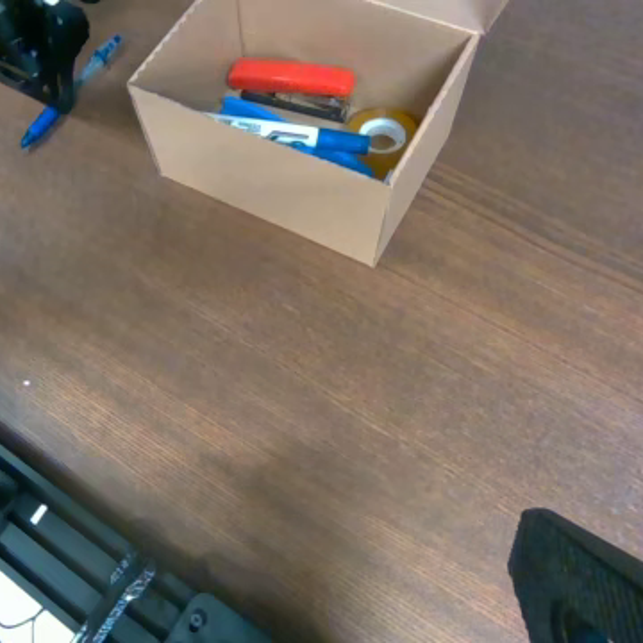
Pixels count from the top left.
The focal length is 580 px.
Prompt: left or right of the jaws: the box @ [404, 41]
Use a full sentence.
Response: To grasp the box, the jaws have to slide right.

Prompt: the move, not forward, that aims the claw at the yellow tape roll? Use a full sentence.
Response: Relative to where the gripper currently aims, the yellow tape roll lies 4.4 inches to the right and 0.9 inches up.

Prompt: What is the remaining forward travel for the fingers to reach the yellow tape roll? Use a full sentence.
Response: The approach depth from the fingertips to the yellow tape roll is about 15.9 inches.

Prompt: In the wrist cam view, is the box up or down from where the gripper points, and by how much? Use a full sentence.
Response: According to the wrist camera, the box sits relative to the claw's center line at 3.2 inches up.

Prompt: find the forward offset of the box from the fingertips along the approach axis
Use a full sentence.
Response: Only counting the approach direction, the box is forward of the fingertip plane by 14.9 inches.

